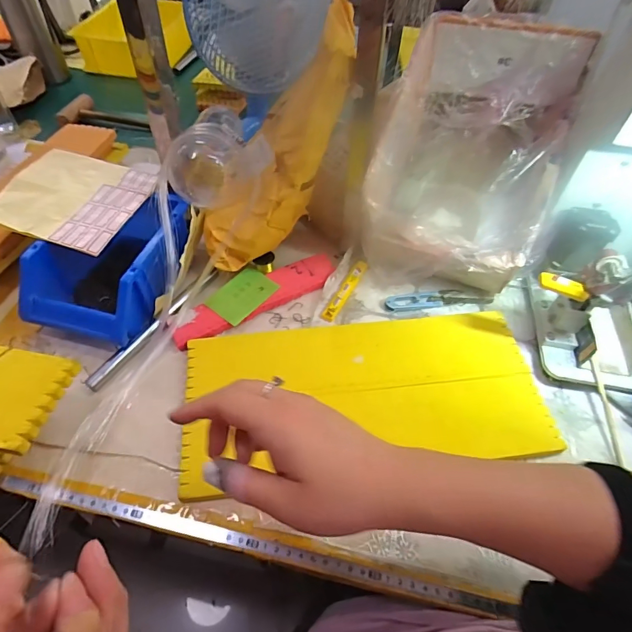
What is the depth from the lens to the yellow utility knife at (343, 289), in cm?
49.7
